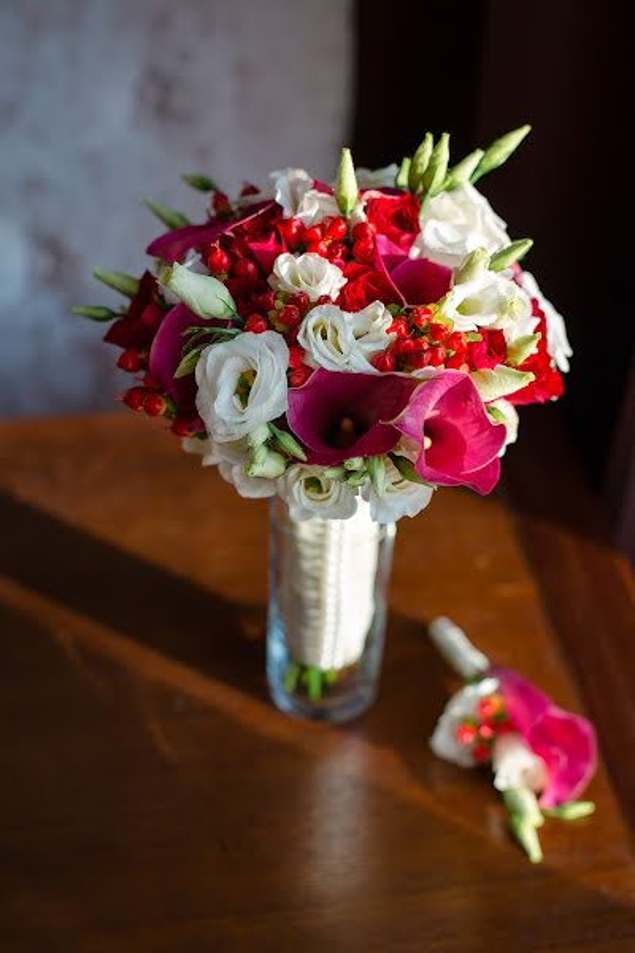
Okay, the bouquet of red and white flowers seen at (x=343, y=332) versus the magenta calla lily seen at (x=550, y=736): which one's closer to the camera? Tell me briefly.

The bouquet of red and white flowers sits closer.

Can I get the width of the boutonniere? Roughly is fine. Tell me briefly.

Maybe 65 millimeters.

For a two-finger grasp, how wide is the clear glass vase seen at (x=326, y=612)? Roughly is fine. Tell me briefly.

I'd say 65 millimeters.

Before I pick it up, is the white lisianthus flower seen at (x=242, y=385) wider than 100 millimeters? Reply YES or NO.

NO.

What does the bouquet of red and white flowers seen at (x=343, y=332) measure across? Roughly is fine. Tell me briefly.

Somewhere near 216 millimeters.

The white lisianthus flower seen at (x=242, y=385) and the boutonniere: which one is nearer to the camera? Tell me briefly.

The white lisianthus flower, it seems.

